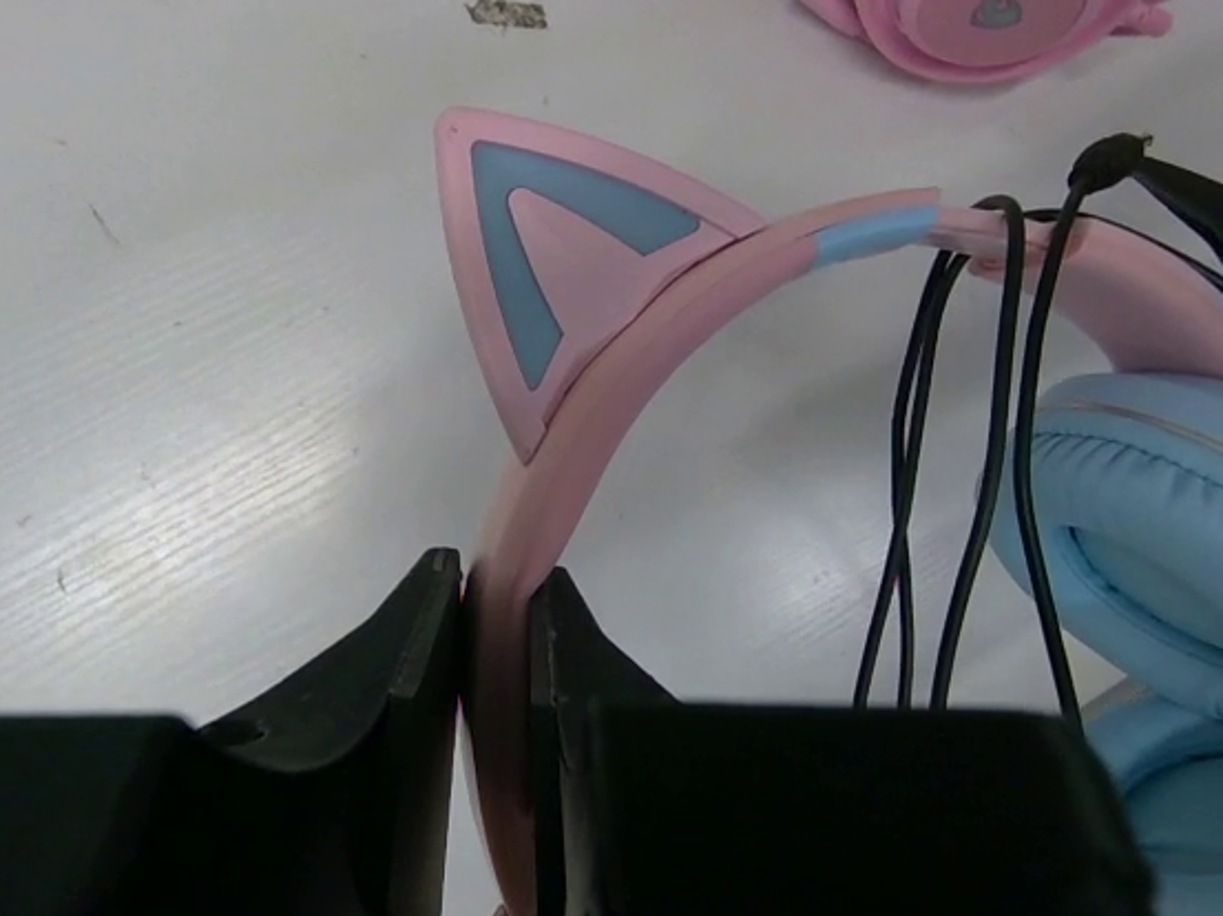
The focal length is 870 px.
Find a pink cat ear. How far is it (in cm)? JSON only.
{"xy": [567, 226], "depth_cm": 13.1}
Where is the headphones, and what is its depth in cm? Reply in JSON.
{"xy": [980, 12], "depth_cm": 30.5}
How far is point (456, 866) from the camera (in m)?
0.35
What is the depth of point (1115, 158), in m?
0.14
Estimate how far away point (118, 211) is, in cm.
31.8
